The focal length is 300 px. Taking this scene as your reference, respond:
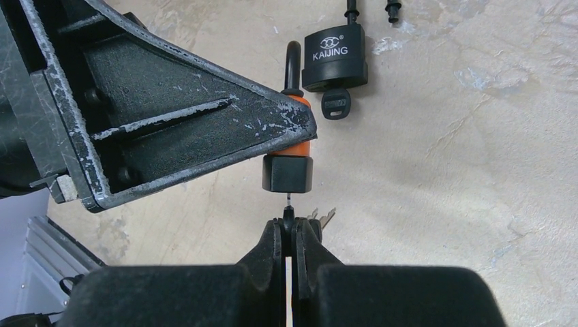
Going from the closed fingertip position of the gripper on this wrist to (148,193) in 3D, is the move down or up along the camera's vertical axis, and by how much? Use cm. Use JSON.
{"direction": "up", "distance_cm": 1.7}

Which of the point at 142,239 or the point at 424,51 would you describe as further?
the point at 142,239

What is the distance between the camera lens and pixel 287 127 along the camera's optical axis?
0.12 m

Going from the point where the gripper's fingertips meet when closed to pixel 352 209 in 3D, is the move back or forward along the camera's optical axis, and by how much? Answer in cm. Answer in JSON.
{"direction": "forward", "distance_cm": 12.3}

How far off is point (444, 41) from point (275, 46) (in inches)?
6.33

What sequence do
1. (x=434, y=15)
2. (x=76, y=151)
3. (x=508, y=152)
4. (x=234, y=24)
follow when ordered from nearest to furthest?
1. (x=76, y=151)
2. (x=508, y=152)
3. (x=434, y=15)
4. (x=234, y=24)

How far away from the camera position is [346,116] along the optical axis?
25.6 centimetres

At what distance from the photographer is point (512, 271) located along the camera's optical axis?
0.21m

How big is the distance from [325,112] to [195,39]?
0.21 metres

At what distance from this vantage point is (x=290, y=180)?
125mm

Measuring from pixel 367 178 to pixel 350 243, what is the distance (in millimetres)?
62

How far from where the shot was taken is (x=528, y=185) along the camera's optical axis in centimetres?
20.9

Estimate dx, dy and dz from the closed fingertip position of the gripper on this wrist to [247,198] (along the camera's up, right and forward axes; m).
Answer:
(-0.008, -0.050, 0.179)

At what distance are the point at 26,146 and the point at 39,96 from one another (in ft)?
0.12

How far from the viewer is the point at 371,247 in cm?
26.3

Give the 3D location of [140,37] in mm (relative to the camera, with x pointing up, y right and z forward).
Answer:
(46, -55, 105)

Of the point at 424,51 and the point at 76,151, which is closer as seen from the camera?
the point at 76,151

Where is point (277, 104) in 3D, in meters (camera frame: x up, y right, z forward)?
(0.025, -0.007, 0.116)

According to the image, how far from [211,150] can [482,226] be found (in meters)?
0.21

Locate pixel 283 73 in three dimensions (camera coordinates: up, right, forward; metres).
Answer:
(0.097, -0.012, 0.305)

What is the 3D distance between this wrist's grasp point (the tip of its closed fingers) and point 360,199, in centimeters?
13.4

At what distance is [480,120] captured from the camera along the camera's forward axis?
22.3 cm

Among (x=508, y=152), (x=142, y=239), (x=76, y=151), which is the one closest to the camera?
(x=76, y=151)

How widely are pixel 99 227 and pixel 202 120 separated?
18.32 inches

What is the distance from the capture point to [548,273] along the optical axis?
0.670 feet

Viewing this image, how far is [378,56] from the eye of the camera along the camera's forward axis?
25.9 cm
